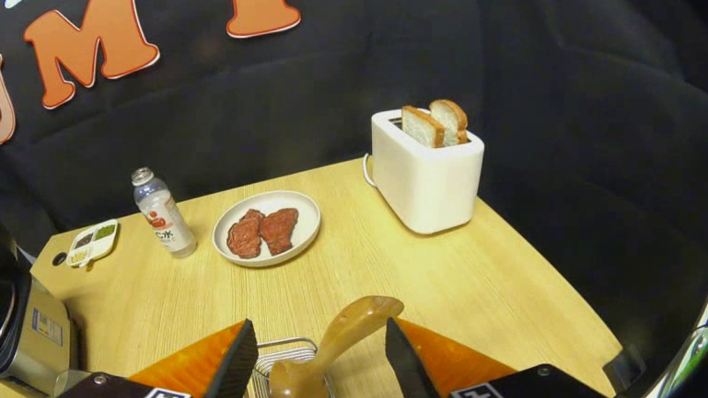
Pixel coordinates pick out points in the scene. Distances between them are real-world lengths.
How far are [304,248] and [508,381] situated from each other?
395 millimetres

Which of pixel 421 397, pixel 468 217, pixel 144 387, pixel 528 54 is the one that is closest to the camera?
pixel 144 387

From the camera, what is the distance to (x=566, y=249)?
583 millimetres

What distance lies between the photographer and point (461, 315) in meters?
0.31

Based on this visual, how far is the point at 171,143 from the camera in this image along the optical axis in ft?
1.81

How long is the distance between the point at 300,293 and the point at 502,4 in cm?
78.2

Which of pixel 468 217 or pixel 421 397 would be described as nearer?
pixel 421 397

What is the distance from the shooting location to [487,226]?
43.3 centimetres

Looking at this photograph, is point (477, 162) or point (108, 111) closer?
point (477, 162)

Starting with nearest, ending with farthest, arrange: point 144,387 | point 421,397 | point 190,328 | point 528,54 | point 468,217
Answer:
point 144,387 → point 421,397 → point 190,328 → point 468,217 → point 528,54

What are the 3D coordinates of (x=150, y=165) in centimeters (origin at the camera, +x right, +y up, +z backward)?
(-47.0, 8.8, -56.4)

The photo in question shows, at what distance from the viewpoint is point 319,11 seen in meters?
0.47

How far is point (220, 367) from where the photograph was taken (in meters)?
0.09

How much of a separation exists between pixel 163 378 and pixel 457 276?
1.179 ft

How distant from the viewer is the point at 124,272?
419mm

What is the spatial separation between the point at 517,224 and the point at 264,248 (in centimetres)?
65.6

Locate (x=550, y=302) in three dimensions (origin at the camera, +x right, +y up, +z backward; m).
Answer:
(0.258, -0.149, -0.296)

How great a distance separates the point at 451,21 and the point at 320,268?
65.8 centimetres

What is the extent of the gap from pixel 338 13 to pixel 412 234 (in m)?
0.50

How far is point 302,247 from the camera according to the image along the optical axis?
0.42 metres

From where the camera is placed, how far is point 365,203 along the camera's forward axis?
1.723 ft

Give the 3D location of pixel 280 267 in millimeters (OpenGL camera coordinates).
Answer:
(-107, -117, -415)

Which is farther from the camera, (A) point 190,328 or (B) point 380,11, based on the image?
(B) point 380,11
